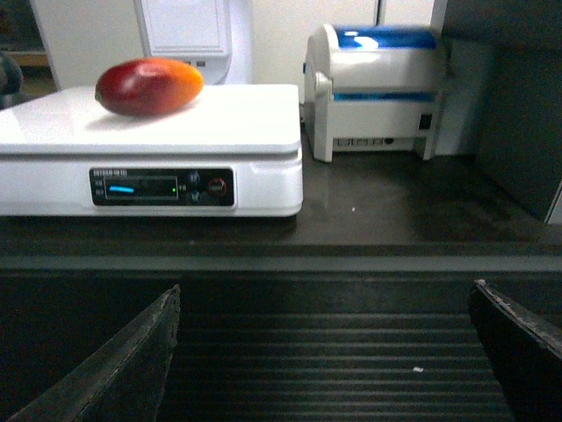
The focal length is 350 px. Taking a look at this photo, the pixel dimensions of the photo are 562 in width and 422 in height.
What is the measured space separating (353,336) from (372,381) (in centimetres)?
7.6

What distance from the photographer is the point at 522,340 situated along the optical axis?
7.9cm

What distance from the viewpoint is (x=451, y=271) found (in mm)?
342

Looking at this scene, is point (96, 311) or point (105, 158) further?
point (96, 311)

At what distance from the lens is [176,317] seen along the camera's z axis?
0.098 meters

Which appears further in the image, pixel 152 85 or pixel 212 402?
pixel 212 402

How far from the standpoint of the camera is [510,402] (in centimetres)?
8.5

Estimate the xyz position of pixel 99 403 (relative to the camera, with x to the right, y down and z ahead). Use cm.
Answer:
(-3.3, 3.3, 6.3)

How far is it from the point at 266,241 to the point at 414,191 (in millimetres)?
201

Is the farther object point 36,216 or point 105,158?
point 36,216

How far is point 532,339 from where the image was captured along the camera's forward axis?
0.255ft

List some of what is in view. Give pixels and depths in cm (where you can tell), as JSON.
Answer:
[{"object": "scale", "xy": [176, 127]}, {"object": "mango", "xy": [149, 86], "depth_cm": 35.5}]

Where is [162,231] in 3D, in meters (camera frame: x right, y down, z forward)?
(-0.120, 0.012, 0.343)

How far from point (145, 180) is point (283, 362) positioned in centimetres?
23.9

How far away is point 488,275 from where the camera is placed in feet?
1.124

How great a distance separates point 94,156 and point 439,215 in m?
0.339

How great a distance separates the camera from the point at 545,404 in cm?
7.4

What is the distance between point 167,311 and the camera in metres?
0.089
